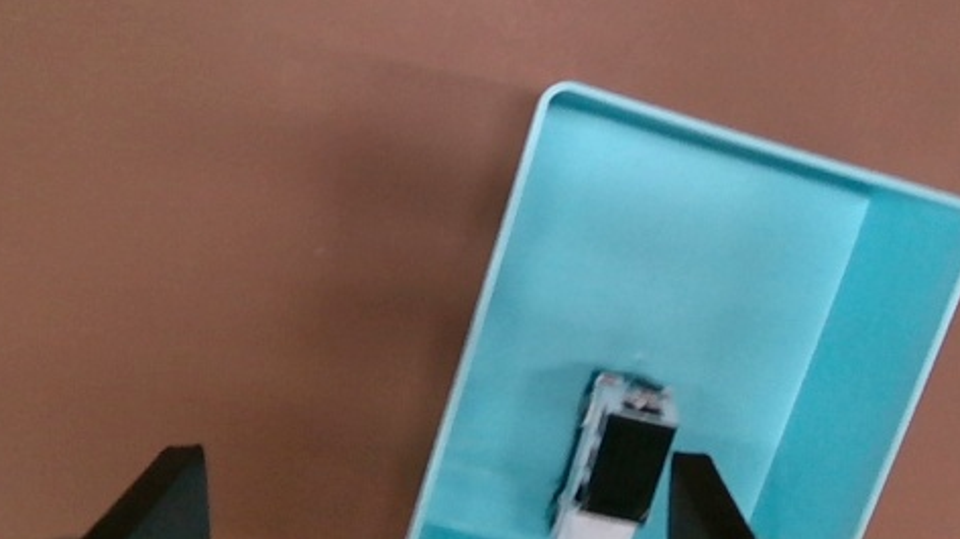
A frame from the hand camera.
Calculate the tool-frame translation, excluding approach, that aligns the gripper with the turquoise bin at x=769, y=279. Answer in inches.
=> The gripper should go 7.4 inches to the right and 1.6 inches down.
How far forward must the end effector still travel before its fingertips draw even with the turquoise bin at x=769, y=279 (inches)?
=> Looks like 13.2 inches.
